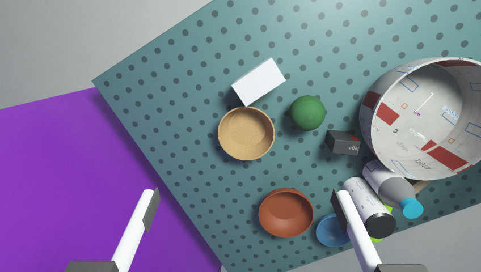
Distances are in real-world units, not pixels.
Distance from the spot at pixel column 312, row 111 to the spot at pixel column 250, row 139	15 centimeters
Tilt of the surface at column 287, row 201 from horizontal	0 degrees
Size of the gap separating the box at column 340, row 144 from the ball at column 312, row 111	3 centimeters
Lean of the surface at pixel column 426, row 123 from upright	90 degrees
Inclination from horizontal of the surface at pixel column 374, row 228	0 degrees
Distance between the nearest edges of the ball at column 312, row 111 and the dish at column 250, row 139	3 centimeters
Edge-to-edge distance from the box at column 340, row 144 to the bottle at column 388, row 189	5 centimeters
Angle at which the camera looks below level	70 degrees
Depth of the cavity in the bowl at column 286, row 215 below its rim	4 centimeters
